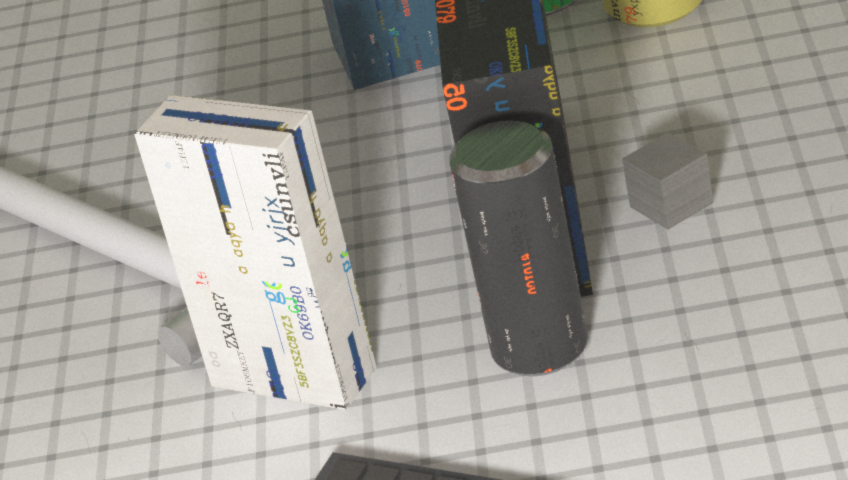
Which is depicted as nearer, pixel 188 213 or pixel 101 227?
pixel 188 213

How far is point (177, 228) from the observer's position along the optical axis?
49.18 inches

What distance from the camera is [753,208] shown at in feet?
4.454

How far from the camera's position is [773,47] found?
1492 millimetres

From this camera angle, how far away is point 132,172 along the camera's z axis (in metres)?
1.513

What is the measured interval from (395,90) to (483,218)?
33.7 cm

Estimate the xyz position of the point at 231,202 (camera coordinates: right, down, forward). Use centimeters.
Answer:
(-9.8, -1.9, 121.8)

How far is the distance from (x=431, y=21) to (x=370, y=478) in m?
0.419

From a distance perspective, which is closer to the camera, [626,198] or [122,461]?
[122,461]

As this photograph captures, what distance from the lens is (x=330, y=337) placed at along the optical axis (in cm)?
125.2

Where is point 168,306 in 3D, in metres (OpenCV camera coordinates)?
(-0.148, 0.039, 1.386)

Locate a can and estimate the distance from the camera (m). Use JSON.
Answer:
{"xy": [519, 247], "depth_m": 1.217}

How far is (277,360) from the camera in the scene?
127.7cm

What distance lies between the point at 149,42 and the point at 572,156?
36.0cm

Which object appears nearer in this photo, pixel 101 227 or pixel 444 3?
pixel 444 3

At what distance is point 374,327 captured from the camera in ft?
4.374

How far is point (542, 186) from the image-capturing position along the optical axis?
3.954 ft

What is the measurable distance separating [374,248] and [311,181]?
0.612ft

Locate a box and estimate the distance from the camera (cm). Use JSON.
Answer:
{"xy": [258, 248], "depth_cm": 123.0}
